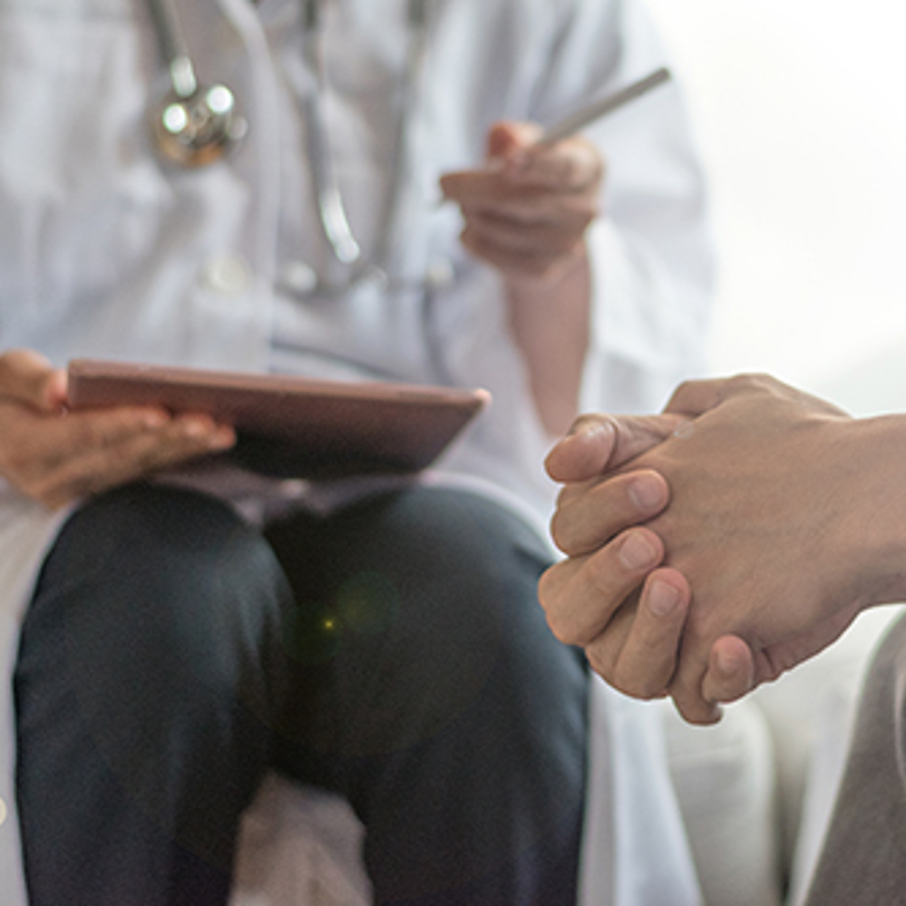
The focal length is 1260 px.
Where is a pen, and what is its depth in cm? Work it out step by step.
Location: (605, 107)
Endpoints: (540, 142), (667, 72)
Apparent size = sqrt((667 - 540)**2 + (142 - 72)**2) = 145 px
Actual size ~ 8.4 cm
Distance from the camera = focal length * actual size / apparent size = 1260 * 8.4 / 145 = 73.0 cm
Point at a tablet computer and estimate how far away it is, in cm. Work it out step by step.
Location: (292, 414)
Endpoints: (69, 387), (455, 436)
Apparent size = sqrt((455 - 69)**2 + (436 - 387)**2) = 389 px
Actual size ~ 19.0 cm
Distance from the camera = focal length * actual size / apparent size = 1260 * 19.0 / 389 = 61.5 cm
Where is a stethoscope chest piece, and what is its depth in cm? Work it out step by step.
Location: (197, 126)
Endpoints: (153, 134), (240, 115)
Apparent size = sqrt((240 - 153)**2 + (134 - 115)**2) = 89 px
Actual size ~ 5.3 cm
Distance from the camera = focal length * actual size / apparent size = 1260 * 5.3 / 89 = 75.0 cm
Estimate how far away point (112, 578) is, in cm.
60.4
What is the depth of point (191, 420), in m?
0.61
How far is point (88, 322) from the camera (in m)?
0.76
